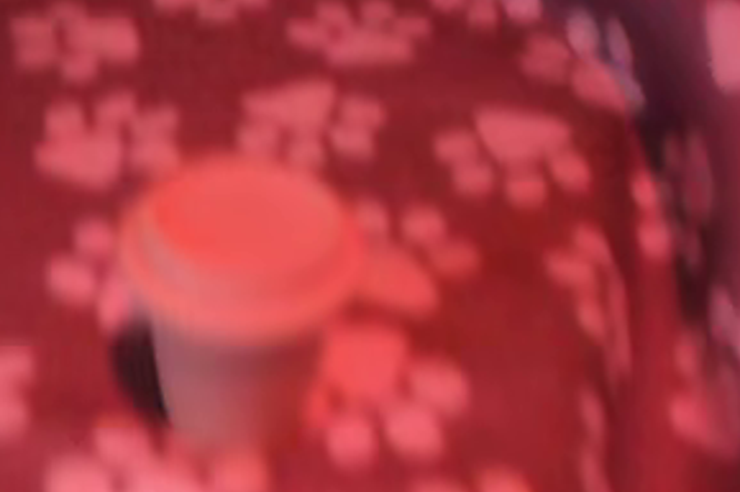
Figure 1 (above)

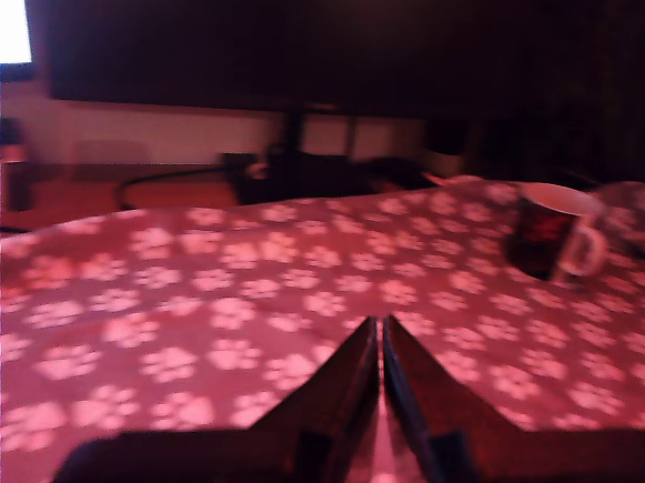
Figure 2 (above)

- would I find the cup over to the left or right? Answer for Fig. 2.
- right
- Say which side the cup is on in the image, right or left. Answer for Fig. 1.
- left
